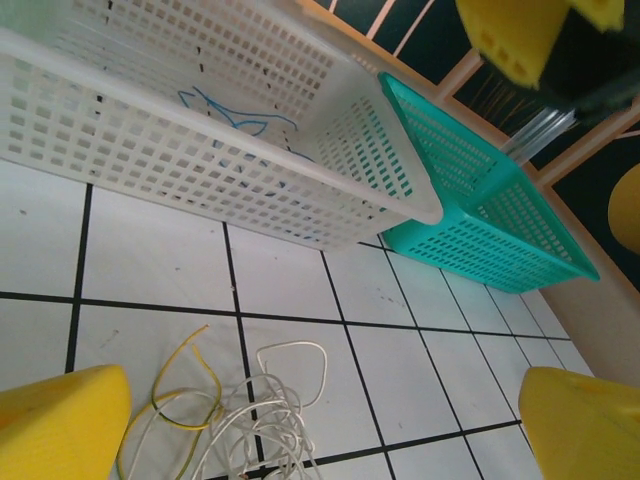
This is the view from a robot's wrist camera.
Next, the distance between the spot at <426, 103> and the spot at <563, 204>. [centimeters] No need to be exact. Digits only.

39

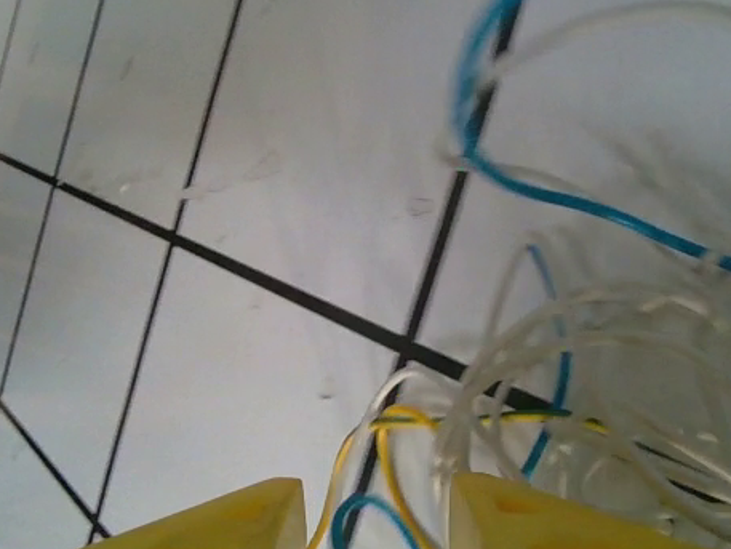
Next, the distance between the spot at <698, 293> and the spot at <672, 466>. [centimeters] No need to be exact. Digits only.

3

